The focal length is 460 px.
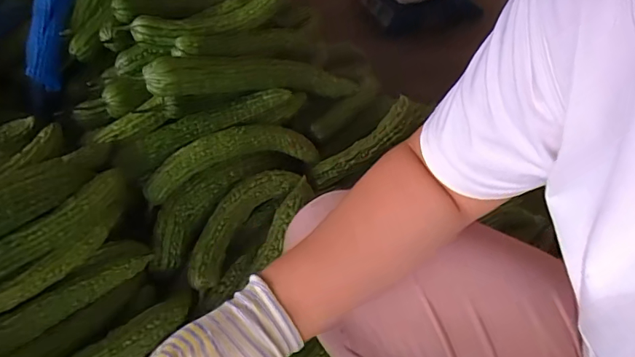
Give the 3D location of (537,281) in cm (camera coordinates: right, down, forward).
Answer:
(19.0, 8.9, 40.3)

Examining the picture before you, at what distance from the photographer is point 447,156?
33.8 centimetres

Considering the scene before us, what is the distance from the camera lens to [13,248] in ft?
1.600

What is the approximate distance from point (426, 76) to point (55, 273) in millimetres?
1217

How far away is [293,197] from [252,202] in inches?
2.24

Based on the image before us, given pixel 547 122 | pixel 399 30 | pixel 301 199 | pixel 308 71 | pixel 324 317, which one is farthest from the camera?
pixel 399 30

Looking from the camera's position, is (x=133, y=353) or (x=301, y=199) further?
(x=301, y=199)

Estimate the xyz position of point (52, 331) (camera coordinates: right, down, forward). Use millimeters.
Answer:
(-301, 174, 526)

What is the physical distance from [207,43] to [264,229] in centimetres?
27.3

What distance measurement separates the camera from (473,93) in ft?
1.007

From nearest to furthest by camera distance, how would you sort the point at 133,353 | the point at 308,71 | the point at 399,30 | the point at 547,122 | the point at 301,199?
the point at 547,122, the point at 133,353, the point at 301,199, the point at 308,71, the point at 399,30

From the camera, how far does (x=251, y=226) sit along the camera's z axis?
67.8 centimetres

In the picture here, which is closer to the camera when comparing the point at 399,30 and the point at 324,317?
the point at 324,317

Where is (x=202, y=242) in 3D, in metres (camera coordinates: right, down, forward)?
(-0.147, 0.083, 0.595)

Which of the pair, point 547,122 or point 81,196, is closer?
point 547,122

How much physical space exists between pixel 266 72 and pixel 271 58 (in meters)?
0.038

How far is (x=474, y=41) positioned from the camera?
1.549 meters

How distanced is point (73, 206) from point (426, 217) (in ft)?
1.279

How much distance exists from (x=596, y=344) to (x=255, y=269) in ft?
1.364

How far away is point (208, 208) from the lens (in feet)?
2.123

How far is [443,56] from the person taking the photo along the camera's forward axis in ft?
4.812

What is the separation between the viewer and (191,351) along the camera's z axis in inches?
11.93

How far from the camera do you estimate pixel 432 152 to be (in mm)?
352
